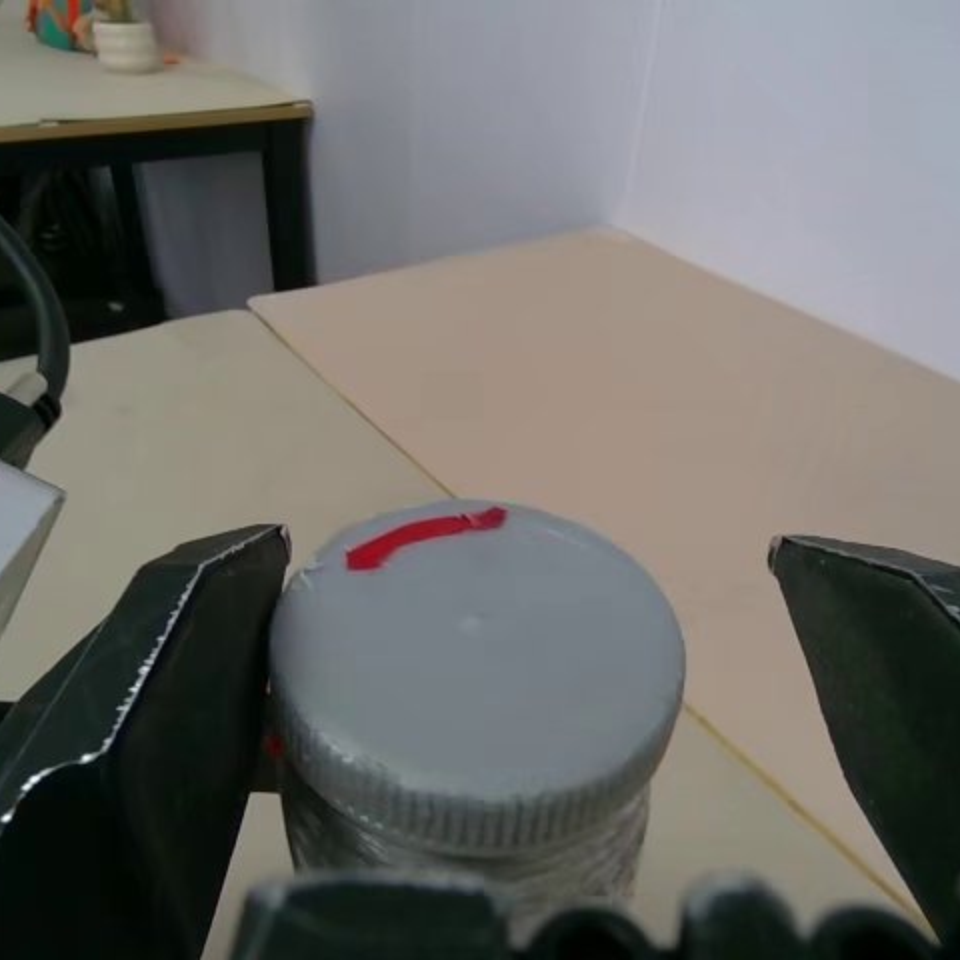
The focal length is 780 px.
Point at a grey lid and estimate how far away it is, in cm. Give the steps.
Location: (477, 691)
Opposite edges: (273, 677), (683, 677)
Span in the image = 683 - 273 = 410 px
Real span: about 4.2 cm
Depth = focal length * real span / span in the image = 780 * 4.2 / 410 = 8.0 cm
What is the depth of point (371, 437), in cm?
48.0
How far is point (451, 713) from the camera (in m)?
0.07
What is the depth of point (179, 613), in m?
0.07
